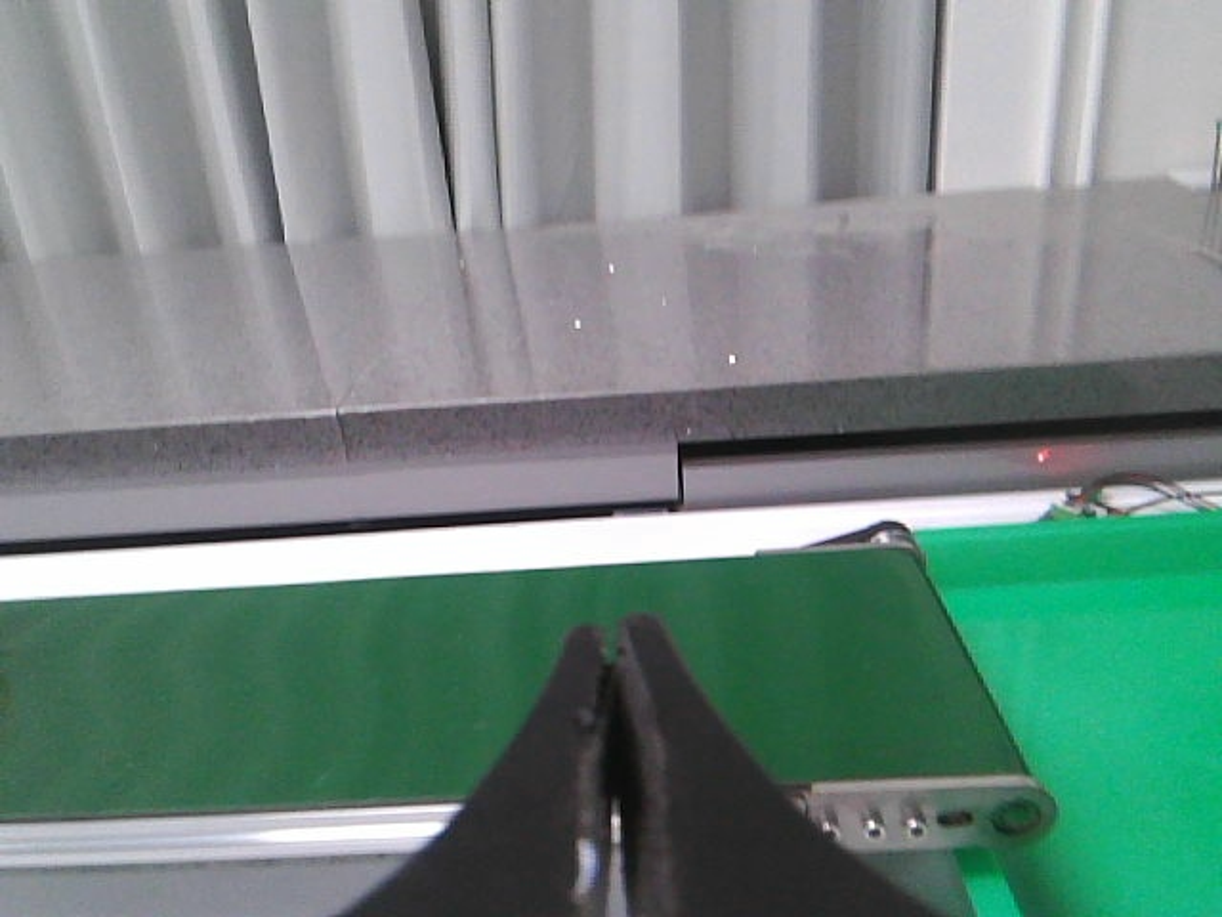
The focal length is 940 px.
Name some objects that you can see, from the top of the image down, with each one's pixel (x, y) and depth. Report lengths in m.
- white curtain: [1041, 94]; 1.110 m
- white curtain: [126, 125]; 1.184 m
- dark green board: [846, 663]; 0.379 m

